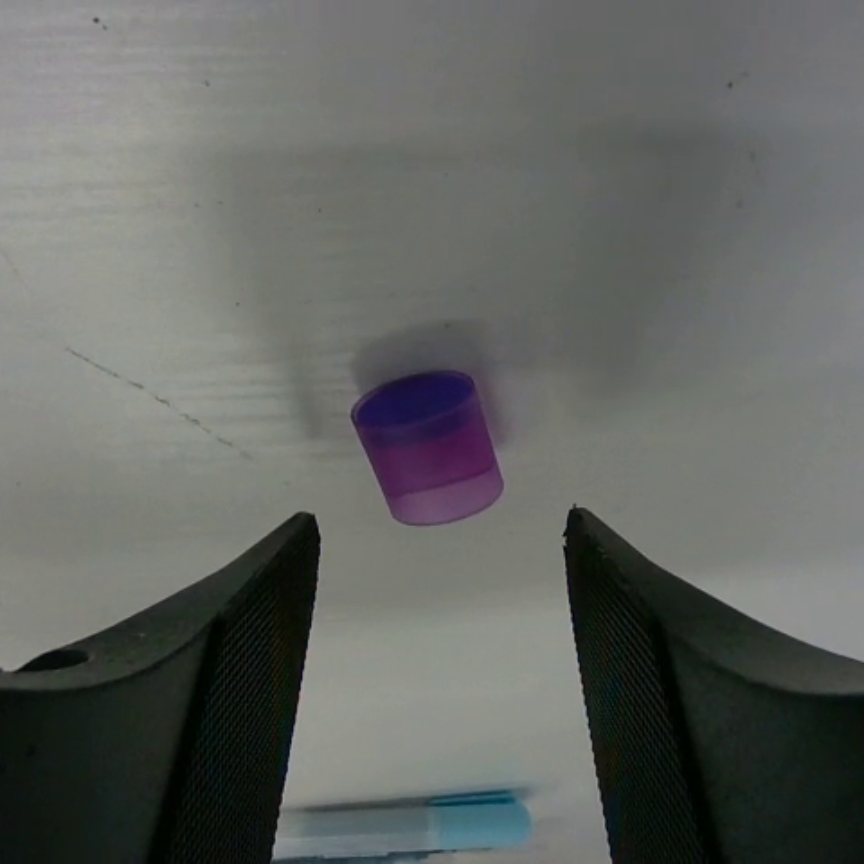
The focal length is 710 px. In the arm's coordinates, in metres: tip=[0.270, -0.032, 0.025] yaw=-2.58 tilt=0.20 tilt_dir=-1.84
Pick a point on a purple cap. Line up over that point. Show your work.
Purple cap: pixel (429, 447)
Where the gripper would land: (433, 510)
Gap right in the picture: about 0.000 m
Gap up in the picture: about 0.017 m
Picture right, in the arm's axes = (cos(yaw), sin(yaw)) = (cos(-2.58), sin(-2.58)) = (-0.846, -0.533)
Picture up, in the arm's axes = (-sin(yaw), cos(yaw)) = (0.533, -0.846)
Move = gap right * picture right + gap up * picture up = 0.000 * (-0.846, -0.533) + 0.017 * (0.533, -0.846) = (0.009, -0.014) m
Goal = tip + move = (0.270, -0.032) + (0.009, -0.014) = (0.279, -0.046) m
Distance to move = sqrt(0.009^2 + (-0.014)^2) = 0.017 m
Lined up to begin with (within 0.02 m)? 0.017 < 0.02, so yes
